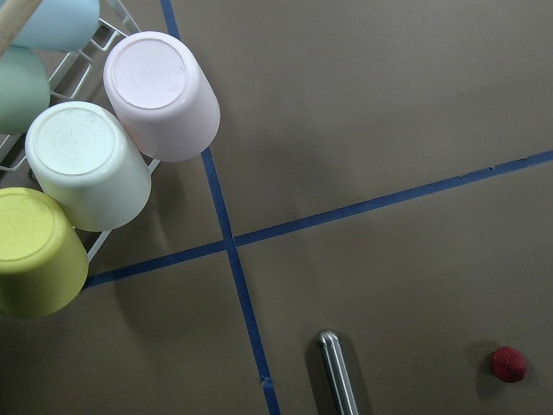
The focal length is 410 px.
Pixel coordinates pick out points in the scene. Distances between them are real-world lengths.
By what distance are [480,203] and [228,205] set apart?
0.24 m

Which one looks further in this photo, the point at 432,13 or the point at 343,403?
the point at 432,13

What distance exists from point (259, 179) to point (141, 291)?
15.4cm

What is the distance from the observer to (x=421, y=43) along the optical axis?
0.41 m

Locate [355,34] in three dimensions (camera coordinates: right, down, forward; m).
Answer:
(0.078, -0.172, 0.409)

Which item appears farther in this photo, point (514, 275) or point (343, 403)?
point (514, 275)

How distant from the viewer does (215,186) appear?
398mm

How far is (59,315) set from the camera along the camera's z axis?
388 millimetres

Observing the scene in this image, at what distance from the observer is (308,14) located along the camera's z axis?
0.41 metres

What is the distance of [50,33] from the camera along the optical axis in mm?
307

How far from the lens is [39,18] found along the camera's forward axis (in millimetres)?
290

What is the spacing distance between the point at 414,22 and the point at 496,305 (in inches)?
11.30

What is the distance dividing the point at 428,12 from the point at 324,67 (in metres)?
0.12

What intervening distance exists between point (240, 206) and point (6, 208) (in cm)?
19.6

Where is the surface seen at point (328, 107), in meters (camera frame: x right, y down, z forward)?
(0.051, -0.098, 0.404)

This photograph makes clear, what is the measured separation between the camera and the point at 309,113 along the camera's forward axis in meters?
0.40

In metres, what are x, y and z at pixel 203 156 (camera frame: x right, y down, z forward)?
(-0.071, -0.049, 0.400)

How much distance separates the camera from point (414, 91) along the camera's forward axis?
1.333ft

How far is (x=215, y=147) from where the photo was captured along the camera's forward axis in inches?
15.77

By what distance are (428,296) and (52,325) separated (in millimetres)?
357

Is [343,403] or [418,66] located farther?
[418,66]
